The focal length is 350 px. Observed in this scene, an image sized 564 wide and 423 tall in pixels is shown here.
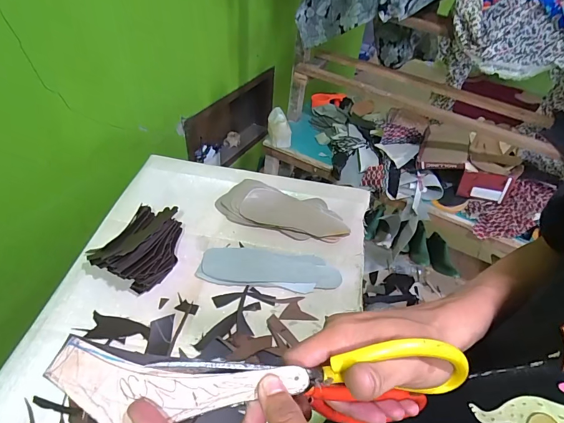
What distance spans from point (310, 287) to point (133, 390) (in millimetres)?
540

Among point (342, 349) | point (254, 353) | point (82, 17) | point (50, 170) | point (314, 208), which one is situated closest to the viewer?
point (342, 349)

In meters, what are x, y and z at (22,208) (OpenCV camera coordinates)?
(-0.743, -0.008, 1.004)

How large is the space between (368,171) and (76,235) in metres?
0.975

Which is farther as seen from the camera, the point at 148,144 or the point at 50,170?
the point at 148,144

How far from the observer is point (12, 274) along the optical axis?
1.062 m

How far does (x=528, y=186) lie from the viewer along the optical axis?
42.15 inches

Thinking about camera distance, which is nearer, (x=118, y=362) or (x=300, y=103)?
(x=118, y=362)

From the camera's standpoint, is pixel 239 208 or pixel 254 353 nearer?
pixel 254 353

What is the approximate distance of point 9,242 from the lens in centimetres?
102.5

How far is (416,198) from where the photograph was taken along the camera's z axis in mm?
1101

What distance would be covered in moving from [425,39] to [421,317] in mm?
1094

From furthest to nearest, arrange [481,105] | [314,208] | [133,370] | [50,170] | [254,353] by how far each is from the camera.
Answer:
[481,105], [50,170], [314,208], [254,353], [133,370]

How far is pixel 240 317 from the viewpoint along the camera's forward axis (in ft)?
2.216

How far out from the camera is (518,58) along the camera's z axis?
849 mm

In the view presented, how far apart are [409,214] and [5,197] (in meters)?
1.177

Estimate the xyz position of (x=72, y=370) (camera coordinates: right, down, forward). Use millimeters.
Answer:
(-125, 95, 210)

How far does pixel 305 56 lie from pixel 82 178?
826 millimetres

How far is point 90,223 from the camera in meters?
1.158

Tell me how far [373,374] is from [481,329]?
121 millimetres

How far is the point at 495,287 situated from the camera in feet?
1.011

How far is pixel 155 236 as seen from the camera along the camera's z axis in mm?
678

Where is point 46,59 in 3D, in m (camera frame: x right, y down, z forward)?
(-0.914, -0.589, 1.365)
